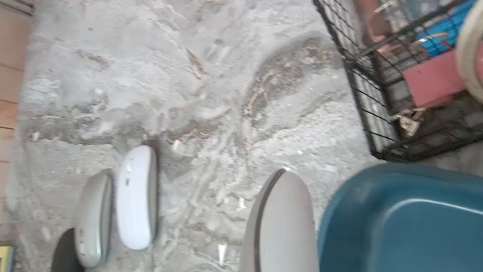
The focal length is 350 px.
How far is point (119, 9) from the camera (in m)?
0.537
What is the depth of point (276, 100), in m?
0.340
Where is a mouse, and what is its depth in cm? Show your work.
Position in the image: (138, 169)
Endpoints: (115, 197), (156, 197)
Size in pixels = 156 − 115 = 41 px
Real size ≈ 5.0 cm
Distance from the camera = focal length × real size / size in pixels = 350 × 5.0 / 41 = 42.7 cm
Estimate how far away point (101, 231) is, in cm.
43.8
